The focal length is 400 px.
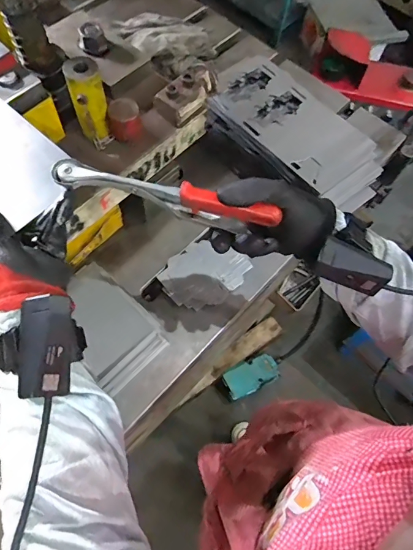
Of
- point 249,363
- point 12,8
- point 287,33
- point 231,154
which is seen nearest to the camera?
point 12,8

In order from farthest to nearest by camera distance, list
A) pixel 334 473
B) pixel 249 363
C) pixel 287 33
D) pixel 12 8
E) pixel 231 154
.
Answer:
pixel 287 33, pixel 249 363, pixel 231 154, pixel 12 8, pixel 334 473

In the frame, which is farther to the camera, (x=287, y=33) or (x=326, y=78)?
(x=287, y=33)

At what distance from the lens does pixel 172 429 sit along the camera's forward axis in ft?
4.456

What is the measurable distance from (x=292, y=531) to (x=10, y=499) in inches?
7.62

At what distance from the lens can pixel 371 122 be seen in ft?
2.502

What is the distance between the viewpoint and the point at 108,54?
57.0 cm

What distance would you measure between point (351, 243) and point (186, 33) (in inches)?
24.08

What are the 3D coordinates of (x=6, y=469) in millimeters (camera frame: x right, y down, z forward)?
(-144, 140, 285)

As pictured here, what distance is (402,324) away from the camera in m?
0.387

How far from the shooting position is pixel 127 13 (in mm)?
898

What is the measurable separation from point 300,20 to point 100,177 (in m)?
2.541

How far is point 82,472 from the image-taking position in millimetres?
292

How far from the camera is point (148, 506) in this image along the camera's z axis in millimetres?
1205

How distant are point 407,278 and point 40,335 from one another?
0.322 metres

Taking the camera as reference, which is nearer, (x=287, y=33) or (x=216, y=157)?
(x=216, y=157)

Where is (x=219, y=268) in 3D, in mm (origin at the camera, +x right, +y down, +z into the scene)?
(19, -9, 581)

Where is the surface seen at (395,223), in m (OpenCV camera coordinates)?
(0.882, -0.239, 1.850)

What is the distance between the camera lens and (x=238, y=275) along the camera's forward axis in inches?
23.35

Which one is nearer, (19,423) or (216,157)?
(19,423)

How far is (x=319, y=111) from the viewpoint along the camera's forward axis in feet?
2.095

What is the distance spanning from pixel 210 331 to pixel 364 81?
95.2 cm

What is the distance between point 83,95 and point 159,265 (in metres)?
0.249
